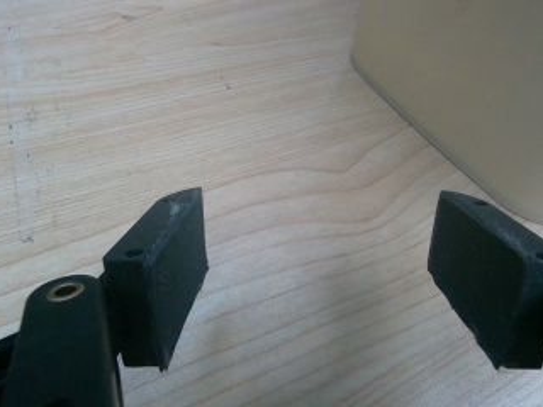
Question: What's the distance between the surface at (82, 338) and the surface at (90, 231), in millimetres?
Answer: 89

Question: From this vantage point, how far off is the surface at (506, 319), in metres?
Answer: 0.070

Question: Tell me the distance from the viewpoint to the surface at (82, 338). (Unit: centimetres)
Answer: 5.5

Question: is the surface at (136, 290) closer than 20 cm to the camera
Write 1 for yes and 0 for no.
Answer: 1

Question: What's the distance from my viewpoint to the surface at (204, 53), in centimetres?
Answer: 19.9

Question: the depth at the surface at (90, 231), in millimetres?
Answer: 135

